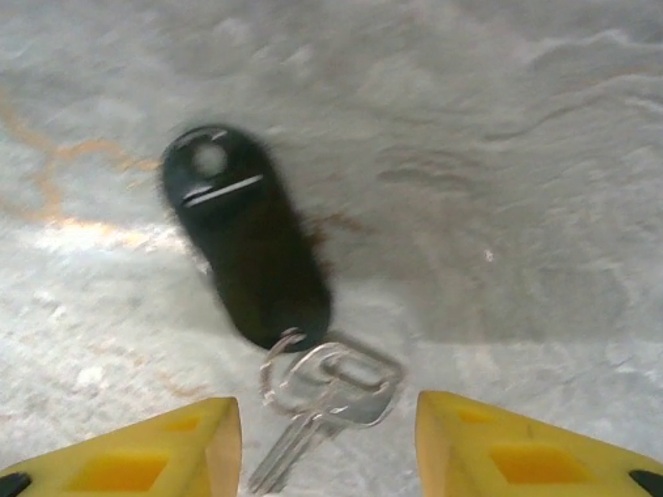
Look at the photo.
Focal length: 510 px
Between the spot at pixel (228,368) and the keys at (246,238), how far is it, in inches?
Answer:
1.3
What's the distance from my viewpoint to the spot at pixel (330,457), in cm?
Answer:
12.6
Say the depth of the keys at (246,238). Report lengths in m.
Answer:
0.098
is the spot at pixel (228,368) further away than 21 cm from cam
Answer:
Nope.
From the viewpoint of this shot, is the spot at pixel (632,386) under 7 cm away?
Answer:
Nope.
